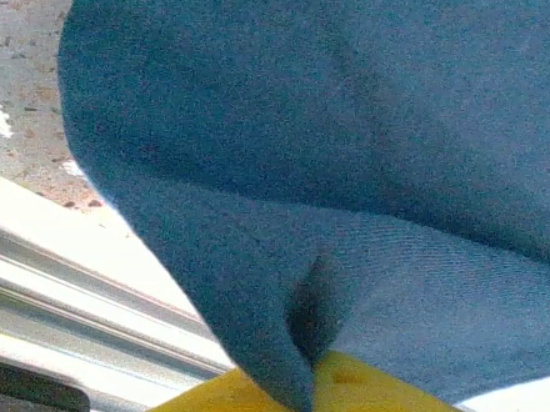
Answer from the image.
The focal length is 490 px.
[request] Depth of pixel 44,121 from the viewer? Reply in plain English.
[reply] From the viewpoint of this photo, pixel 44,121 is 4.7 inches away.
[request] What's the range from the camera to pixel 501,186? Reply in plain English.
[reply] From where the picture was taken, pixel 501,186 is about 6.4 inches away.
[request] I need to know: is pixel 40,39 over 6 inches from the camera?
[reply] no
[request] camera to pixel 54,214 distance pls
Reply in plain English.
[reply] The camera is separated from pixel 54,214 by 5.1 inches.
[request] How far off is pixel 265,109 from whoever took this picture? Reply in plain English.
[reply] The depth at pixel 265,109 is 5.0 inches.
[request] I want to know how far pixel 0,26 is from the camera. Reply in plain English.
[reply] The camera's distance to pixel 0,26 comes out to 4.2 inches.
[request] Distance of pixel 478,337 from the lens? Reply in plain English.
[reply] The distance between the lens and pixel 478,337 is 6.5 inches.
